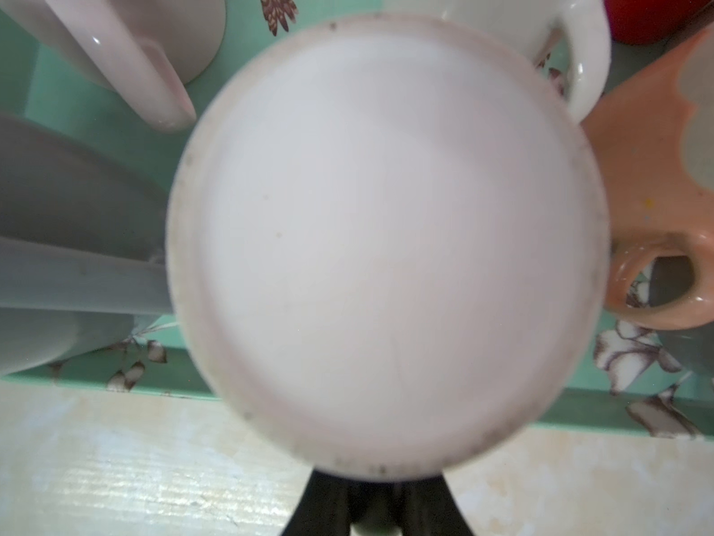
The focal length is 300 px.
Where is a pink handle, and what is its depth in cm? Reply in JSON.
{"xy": [708, 301], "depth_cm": 11.5}
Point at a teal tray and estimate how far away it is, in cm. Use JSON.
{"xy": [630, 391], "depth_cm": 17.0}
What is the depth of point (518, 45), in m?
0.115
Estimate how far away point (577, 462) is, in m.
0.167
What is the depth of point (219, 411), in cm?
14.5
